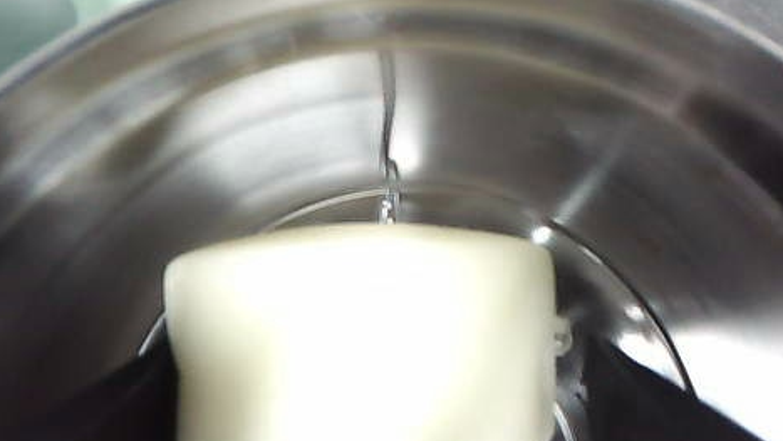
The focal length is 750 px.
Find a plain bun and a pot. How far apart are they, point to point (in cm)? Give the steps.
Plain bun: pixel (361, 352), depth: about 9.5 cm
Pot: pixel (503, 67), depth: about 10.4 cm
Gap in the image plane: about 4.2 cm
Depth gap = 10.4 - 9.5 = 0.9 cm
Distance = sqrt(gap in the image plane^2 + depth gap^2) = sqrt(4.2^2 + 0.9^2) = 4.3 cm
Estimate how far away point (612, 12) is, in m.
0.093
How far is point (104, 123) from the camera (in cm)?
10.2
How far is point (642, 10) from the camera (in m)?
0.091
